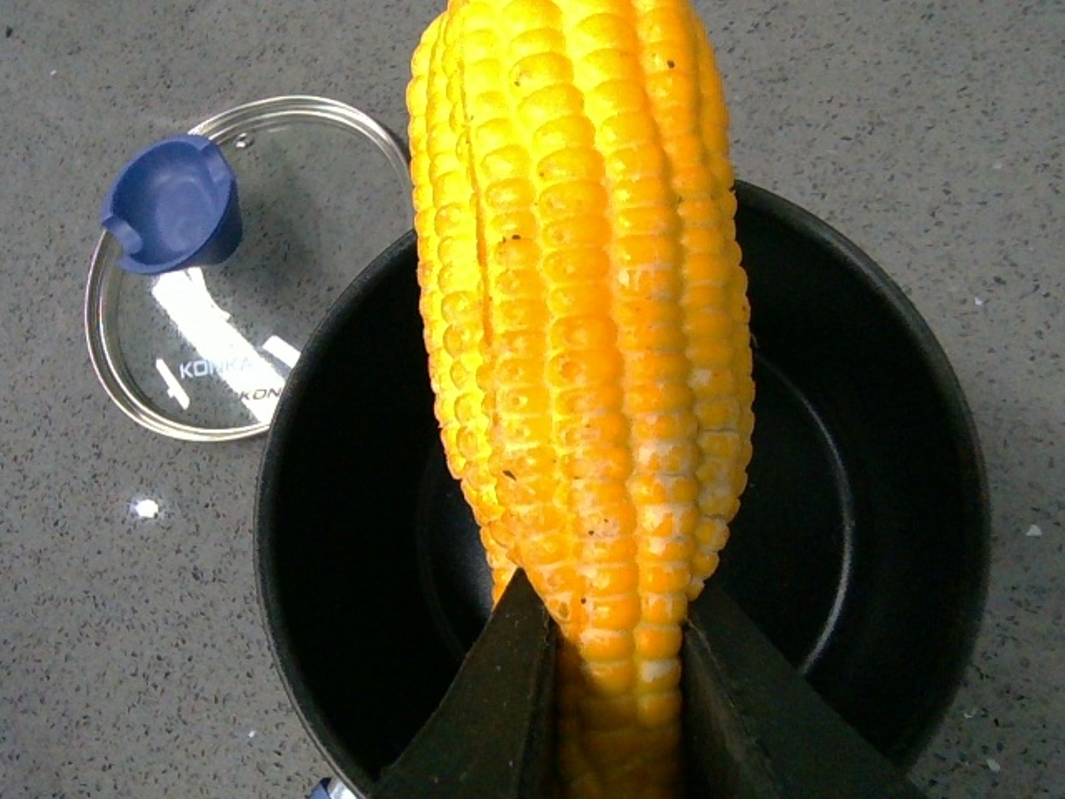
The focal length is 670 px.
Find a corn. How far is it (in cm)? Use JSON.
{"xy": [583, 278], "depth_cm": 8.1}
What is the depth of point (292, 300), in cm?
28.9
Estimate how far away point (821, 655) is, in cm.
19.9
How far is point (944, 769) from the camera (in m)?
0.185
